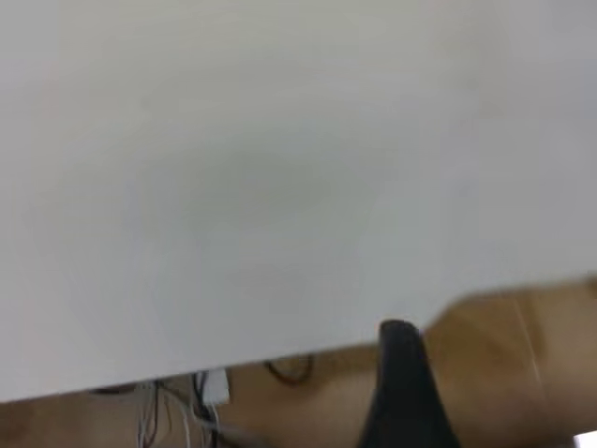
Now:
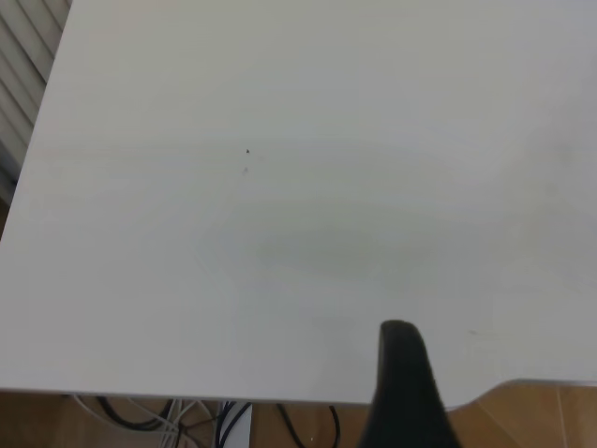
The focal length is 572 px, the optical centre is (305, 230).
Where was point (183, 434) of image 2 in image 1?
[160, 389]
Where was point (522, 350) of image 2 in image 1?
[467, 263]
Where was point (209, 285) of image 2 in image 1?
[143, 262]
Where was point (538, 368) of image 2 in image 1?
[485, 277]
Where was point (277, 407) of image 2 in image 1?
hidden
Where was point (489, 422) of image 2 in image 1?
[448, 311]
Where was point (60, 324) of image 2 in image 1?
out of view
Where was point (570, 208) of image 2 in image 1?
[494, 109]
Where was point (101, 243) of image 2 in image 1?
[14, 240]
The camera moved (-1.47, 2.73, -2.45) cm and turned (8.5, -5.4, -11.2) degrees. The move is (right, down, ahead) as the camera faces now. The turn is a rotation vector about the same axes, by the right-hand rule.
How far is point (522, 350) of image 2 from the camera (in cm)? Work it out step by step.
Match in image 1: (467, 263)
Lens distortion: small
Corrected for the turn = (467, 263) rotated by (-8.5, 5.4, 11.2) degrees = (513, 390)
Shift in y = 390 - 350 = 40 px
Pixels from centre = 390 - 230 = 160 px
Depth = (focal length * move down - pixels from centre * move ahead) / shift = (572 * 2.73 - 160 * (-2.45)) / 40 = (1561.56 - (-392)) / 40 = 1953.56 / 40 = 48.8 cm
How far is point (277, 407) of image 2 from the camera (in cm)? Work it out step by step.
Match in image 1: hidden, so can't triangulate
Estimated depth ≈ 128.2 cm
